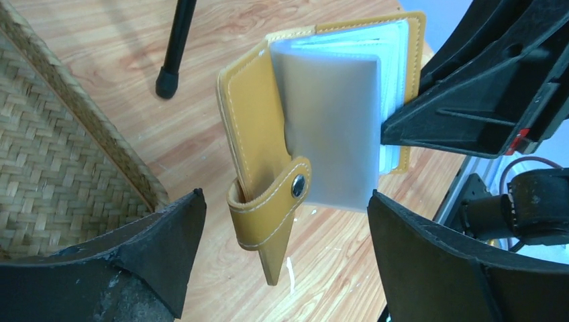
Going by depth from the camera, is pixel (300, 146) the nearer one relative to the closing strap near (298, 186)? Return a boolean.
False
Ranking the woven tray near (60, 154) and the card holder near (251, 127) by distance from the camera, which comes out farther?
The woven tray
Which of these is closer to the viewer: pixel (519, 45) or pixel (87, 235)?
Pixel (519, 45)
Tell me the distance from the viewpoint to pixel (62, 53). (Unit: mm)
237 millimetres
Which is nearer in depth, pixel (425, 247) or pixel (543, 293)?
Pixel (543, 293)
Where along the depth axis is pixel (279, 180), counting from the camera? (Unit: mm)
112 millimetres
